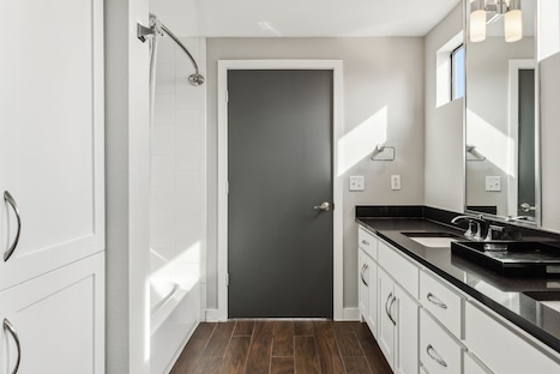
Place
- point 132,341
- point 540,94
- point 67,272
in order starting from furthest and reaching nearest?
point 540,94 → point 132,341 → point 67,272

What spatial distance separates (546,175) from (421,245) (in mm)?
642

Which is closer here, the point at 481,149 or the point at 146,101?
the point at 146,101

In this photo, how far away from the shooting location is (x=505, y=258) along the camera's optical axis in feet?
5.12

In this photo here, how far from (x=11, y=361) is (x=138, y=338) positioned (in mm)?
562

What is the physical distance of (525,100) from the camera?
76.7 inches

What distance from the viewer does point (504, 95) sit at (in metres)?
2.13

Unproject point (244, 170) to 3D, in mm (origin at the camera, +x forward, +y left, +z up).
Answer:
(3421, 303, 137)

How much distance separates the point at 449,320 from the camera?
150 cm

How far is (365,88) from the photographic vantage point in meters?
3.42

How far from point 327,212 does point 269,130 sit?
0.85 m

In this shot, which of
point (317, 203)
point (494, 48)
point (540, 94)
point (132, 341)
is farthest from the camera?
point (317, 203)

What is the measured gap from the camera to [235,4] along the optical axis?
275cm

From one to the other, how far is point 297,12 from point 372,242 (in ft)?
5.63

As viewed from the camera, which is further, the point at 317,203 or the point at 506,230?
the point at 317,203

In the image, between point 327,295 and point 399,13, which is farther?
point 327,295

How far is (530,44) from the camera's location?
1883mm

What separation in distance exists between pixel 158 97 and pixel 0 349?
7.94ft

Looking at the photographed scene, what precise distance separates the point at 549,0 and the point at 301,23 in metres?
1.72

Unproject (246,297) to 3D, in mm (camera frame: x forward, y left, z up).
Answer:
(3439, 283, -934)

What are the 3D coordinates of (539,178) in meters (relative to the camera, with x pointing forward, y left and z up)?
(1.85, -1.18, 0.04)

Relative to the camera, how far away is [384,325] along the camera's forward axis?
8.26 feet

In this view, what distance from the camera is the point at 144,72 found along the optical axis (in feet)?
4.83
